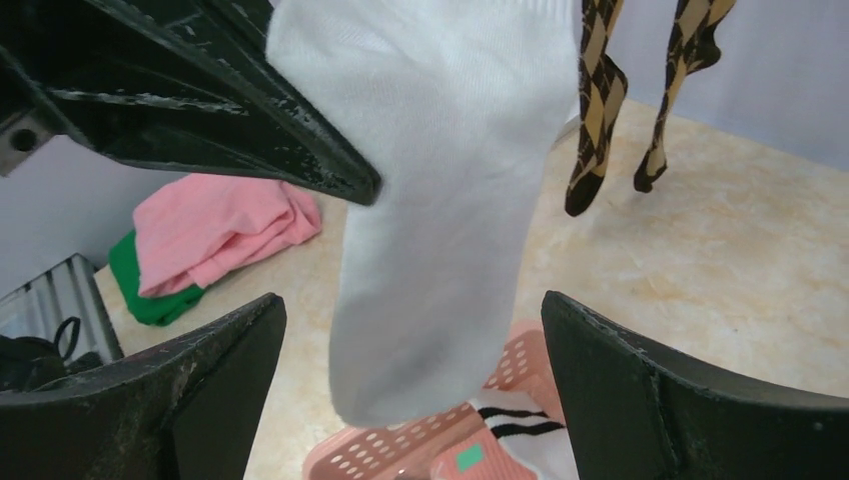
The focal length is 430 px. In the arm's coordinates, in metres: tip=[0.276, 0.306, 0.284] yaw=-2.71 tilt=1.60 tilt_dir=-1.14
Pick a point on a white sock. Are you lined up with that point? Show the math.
White sock: at (438, 79)
Spot straight below the gripper: (413, 302)
Gap right in the picture ≈ 0.019 m
Gap up in the picture ≈ 0.022 m
Picture right, in the arm's axes = (cos(yaw), sin(yaw)) = (cos(-2.71), sin(-2.71)) = (-0.908, -0.418)
Picture up, in the arm's axes = (-sin(yaw), cos(yaw)) = (0.418, -0.908)
Move = gap right × picture right + gap up × picture up = 0.019 × (-0.908, -0.418) + 0.022 × (0.418, -0.908) = (-0.008, -0.028) m
Target = tip + move = (0.276, 0.306) + (-0.008, -0.028) = (0.268, 0.278) m
Length of the move = √((-0.008)² + (-0.028)²) = 0.029 m
Lined up (within 0.02 m)? 0.029 ≥ 0.02, so no
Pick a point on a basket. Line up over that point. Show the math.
Basket: at (363, 454)
Spot straight below the gripper: (413, 302)
Gap right in the picture ≈ -0.082 m
Gap up in the picture ≈ 0.015 m, after correcting for the viewing angle (in raw pixels, the point is below the landing spot)
Picture right, in the arm's axes = (cos(yaw), sin(yaw)) = (cos(-2.71), sin(-2.71)) = (-0.908, -0.418)
Picture up, in the arm's axes = (-sin(yaw), cos(yaw)) = (0.418, -0.908)
Move = gap right × picture right + gap up × picture up = -0.082 × (-0.908, -0.418) + 0.015 × (0.418, -0.908) = (0.081, 0.021) m
Target = tip + move = (0.276, 0.306) + (0.081, 0.021) = (0.357, 0.327) m
Length of the move = √(0.081² + 0.021²) = 0.084 m
Lined up before the move (within 0.02 m)? 0.084 ≥ 0.02, so no
